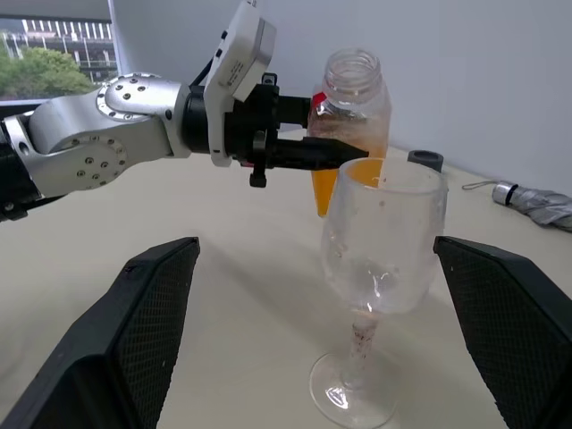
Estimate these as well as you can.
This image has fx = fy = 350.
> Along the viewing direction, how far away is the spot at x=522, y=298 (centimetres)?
Its depth is about 7 cm.
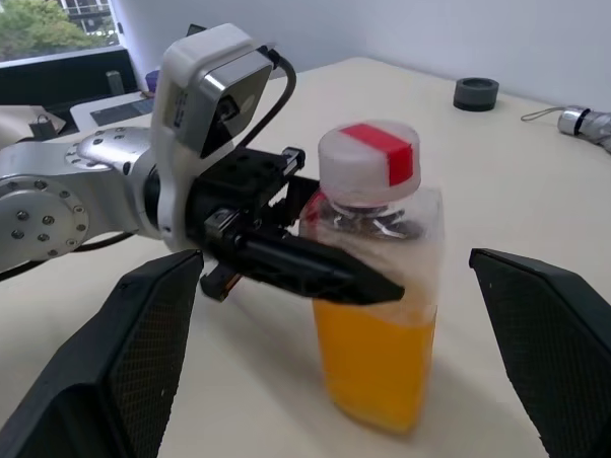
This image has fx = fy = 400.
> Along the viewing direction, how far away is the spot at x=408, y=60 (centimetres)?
Its depth is about 80 cm.
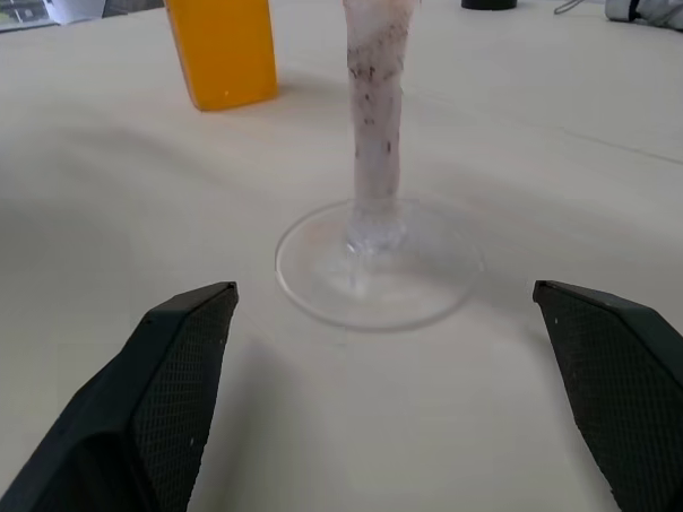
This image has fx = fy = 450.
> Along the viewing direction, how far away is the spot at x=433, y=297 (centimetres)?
Its depth is about 14 cm.
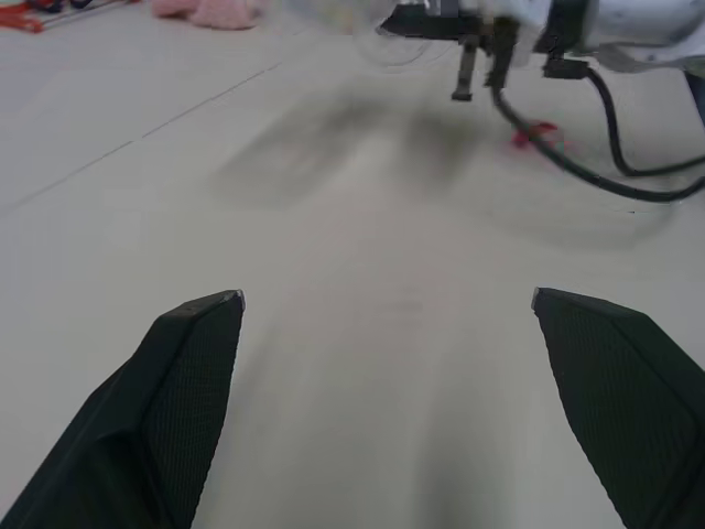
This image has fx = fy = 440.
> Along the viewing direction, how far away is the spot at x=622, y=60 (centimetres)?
Its depth is about 25 cm.
